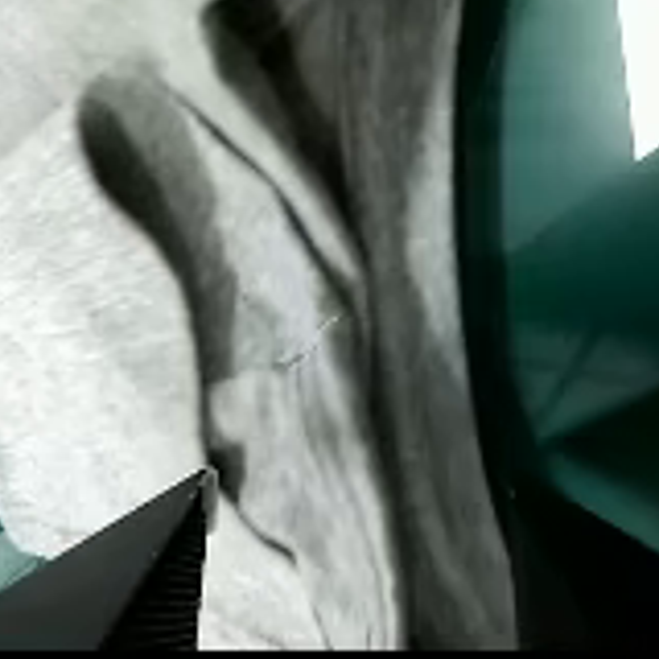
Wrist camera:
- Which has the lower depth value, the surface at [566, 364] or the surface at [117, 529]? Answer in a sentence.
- The surface at [117, 529] is nearer the lens.
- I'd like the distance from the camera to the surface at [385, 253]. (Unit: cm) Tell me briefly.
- Around 16.7 cm.
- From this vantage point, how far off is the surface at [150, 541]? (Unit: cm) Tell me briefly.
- 13.4 cm or so.
